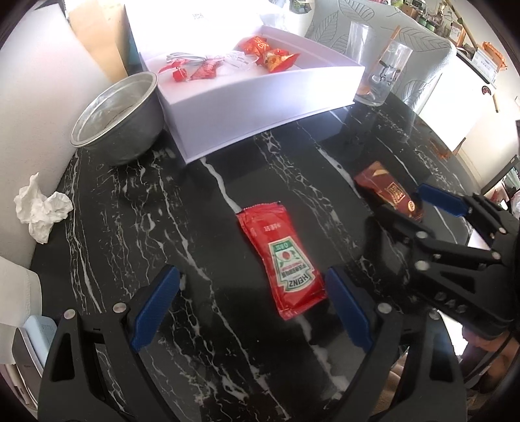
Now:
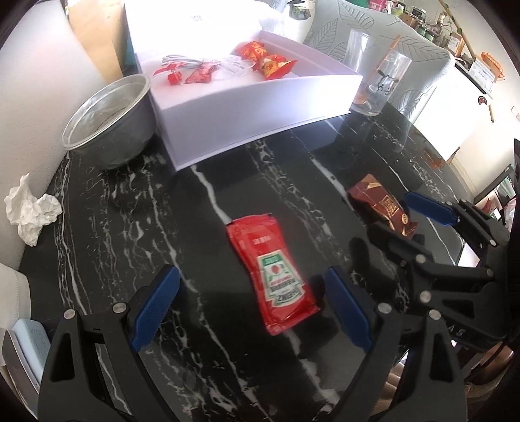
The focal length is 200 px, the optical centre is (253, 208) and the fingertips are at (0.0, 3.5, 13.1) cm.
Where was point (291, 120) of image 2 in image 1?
[296, 112]
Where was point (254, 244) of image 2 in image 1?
[265, 231]
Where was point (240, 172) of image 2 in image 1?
[249, 163]
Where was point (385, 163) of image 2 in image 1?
[390, 151]
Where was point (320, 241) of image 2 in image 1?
[329, 228]
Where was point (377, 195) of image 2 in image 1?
[383, 182]
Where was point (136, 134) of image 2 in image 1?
[145, 129]
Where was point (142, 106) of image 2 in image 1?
[150, 102]
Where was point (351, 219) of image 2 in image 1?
[358, 206]
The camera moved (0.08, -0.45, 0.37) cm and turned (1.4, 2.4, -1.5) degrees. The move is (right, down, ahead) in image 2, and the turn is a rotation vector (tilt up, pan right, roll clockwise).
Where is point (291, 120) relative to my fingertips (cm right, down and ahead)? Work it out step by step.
In image 1: (296, 112)
Lens distortion: too large to triangulate
Depth ≈ 18.0 cm
Right of the camera ≈ 3.7 cm
Down from the camera ≈ -8.7 cm
Offset = (right, down, depth) - fingertips = (3.7, -8.7, 18.0) - (0.0, 3.5, 13.1) = (3.7, -12.2, 4.9) cm
Between the fingers? no
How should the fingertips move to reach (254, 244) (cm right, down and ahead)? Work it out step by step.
In image 1: (265, 231)
Lens distortion: small
Without the rotation = (265, 231) rotated by (-1.4, -2.4, 1.5) degrees = (256, 236)
Disparity in y = 236 - 244 = -8 px, too small to triangulate
Depth ≈ 12.0 cm
Right of the camera = (x - centre x) × depth / focal length = (254 - 253) × 12.0 / 200 = 0.1 cm
Down from the camera = (y - centre y) × depth / focal length = (244 - 208) × 12.0 / 200 = 2.2 cm
Offset = (right, down, depth) - fingertips = (0.1, 2.2, 12.0) - (0.0, 3.5, 13.1) = (0.1, -1.3, -1.1) cm
Between the fingers? maybe
